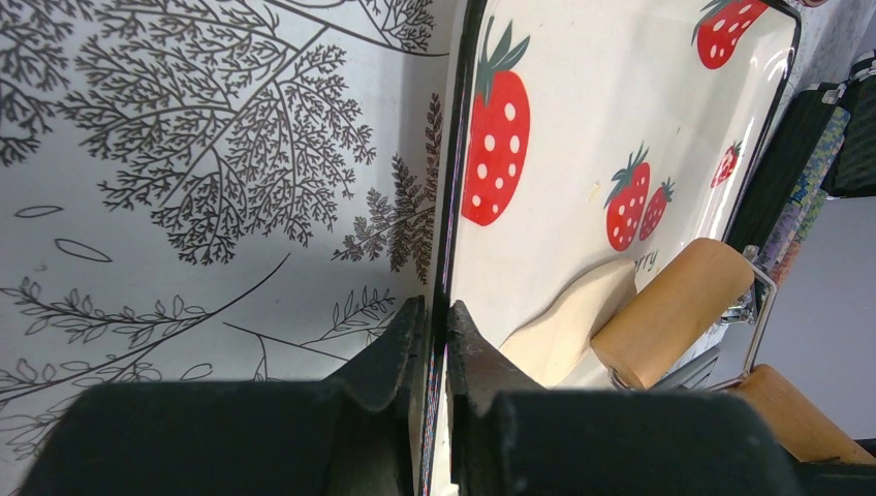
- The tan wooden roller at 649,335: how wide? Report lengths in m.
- 0.037 m.
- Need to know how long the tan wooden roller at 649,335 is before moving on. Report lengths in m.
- 0.096 m.
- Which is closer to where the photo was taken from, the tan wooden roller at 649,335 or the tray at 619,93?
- The tray.
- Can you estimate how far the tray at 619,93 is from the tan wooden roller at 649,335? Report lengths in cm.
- 12.7 cm.
